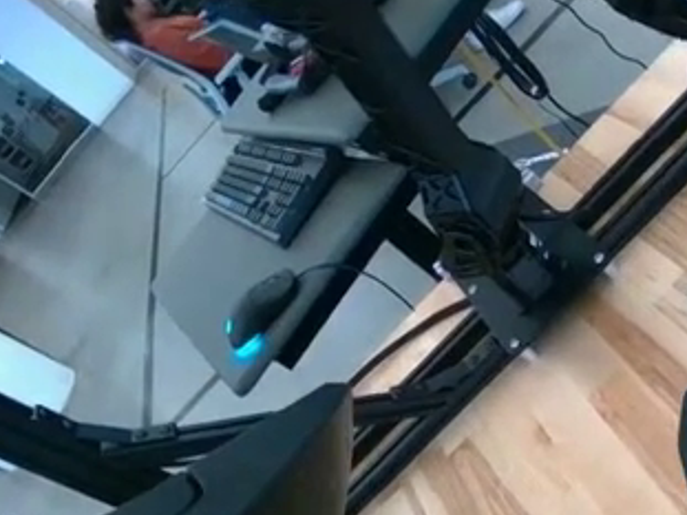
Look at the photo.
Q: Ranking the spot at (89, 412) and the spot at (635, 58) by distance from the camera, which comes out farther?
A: spot at (89, 412)
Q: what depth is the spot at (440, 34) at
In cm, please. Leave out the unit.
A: 92.1
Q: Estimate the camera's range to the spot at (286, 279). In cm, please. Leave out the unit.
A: 92.6
